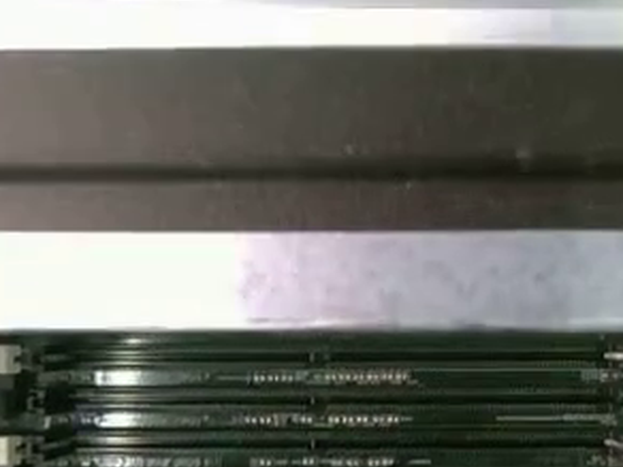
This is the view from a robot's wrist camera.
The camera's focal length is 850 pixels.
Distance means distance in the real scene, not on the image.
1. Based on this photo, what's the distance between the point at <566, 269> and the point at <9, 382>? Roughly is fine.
They're about 17 cm apart.
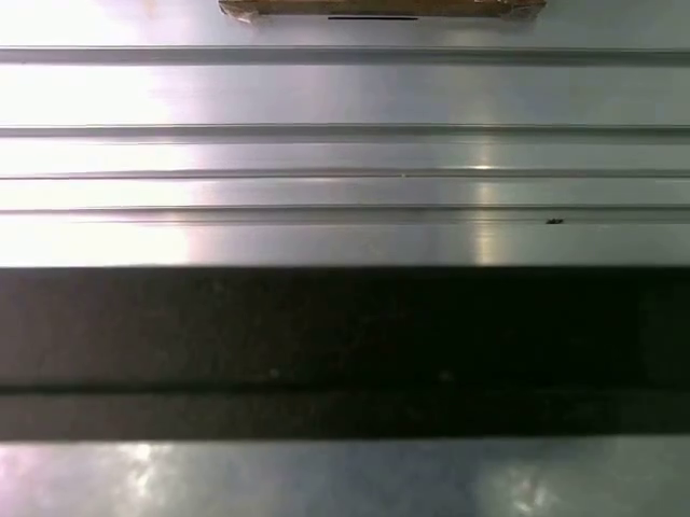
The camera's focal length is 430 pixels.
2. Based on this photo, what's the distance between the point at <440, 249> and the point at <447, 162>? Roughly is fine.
They're about 4 cm apart.
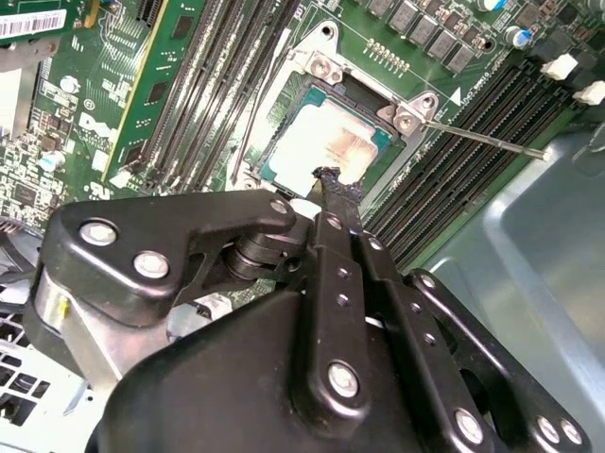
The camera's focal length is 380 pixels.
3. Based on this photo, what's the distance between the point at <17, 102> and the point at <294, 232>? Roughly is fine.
They're about 16 cm apart.
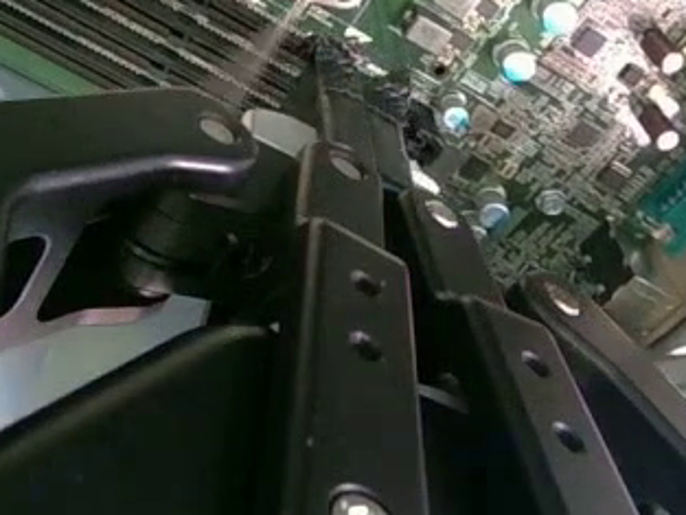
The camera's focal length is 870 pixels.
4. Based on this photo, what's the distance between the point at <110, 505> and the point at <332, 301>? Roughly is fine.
They're about 3 cm apart.
